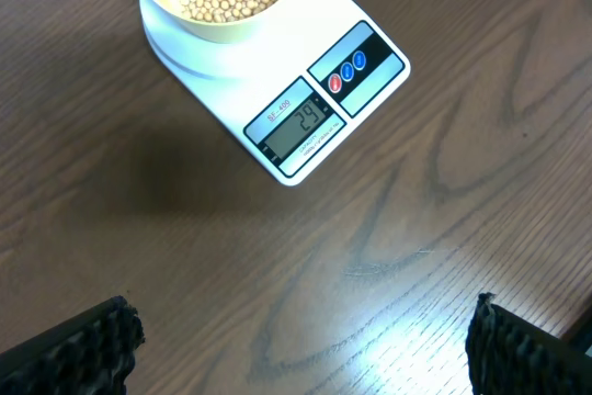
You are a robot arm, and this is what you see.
Prompt: How do I reposition the tool tip sideways and up or down so it's aimed at the bowl at (219, 32)?
Response: Left 6.0 centimetres / up 6.7 centimetres.

Prompt: how much distance between gripper fingers and the scale at (295, 83)
Response: Approximately 23.5 centimetres.

Prompt: How far forward along the gripper's pointing direction does the bowl at (219, 32) sit relative to the gripper's fingertips?
Response: Approximately 20.0 centimetres.

